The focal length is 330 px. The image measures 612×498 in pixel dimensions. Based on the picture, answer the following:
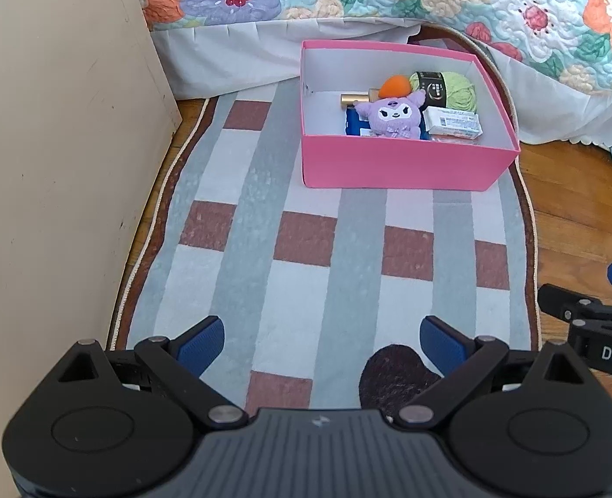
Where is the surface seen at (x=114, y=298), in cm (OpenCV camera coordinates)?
(-25.7, 6.7, 37.8)

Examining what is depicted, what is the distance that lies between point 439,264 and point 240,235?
0.266 metres

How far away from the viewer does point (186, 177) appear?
457 mm

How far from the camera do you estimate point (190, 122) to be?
50.5 cm

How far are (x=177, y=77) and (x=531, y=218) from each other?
2.100ft

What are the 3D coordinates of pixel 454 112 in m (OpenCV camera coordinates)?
(0.227, -0.211, 0.431)

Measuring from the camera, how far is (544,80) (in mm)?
372

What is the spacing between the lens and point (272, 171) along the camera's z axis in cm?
45.9

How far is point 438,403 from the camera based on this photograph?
0.063m

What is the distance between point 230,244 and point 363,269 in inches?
6.87

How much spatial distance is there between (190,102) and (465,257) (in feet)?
1.734

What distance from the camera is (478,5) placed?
32.6 cm

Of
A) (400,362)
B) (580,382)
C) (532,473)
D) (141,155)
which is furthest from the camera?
(141,155)

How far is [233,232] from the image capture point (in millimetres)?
422

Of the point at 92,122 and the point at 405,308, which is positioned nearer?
the point at 92,122

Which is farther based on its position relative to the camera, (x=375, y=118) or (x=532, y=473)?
(x=375, y=118)

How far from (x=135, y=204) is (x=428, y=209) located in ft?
1.359

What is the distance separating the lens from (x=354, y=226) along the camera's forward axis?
0.425m

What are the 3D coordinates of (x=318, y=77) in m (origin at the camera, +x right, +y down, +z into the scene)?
(0.019, -0.286, 0.488)

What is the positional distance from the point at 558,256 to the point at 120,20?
0.713 m

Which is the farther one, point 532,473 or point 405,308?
point 405,308

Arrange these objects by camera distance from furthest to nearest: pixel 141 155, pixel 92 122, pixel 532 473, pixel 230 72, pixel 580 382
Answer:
pixel 230 72 > pixel 141 155 > pixel 92 122 > pixel 580 382 > pixel 532 473

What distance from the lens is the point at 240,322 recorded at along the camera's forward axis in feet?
1.237
